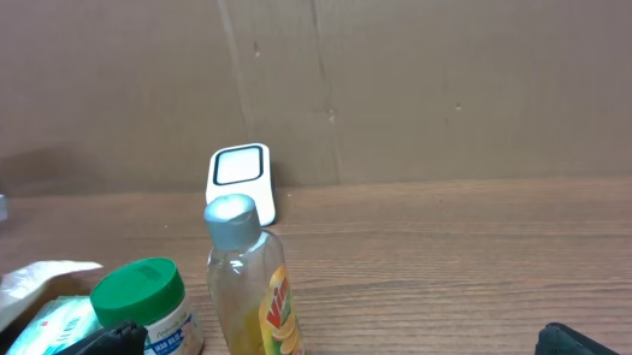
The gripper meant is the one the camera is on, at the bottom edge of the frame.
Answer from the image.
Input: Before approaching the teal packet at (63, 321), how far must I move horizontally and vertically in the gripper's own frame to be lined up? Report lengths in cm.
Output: The gripper should go 27.6 centimeters to the left and 19.0 centimeters down.
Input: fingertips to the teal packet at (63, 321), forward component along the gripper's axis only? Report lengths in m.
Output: Around 0.213 meters forward.
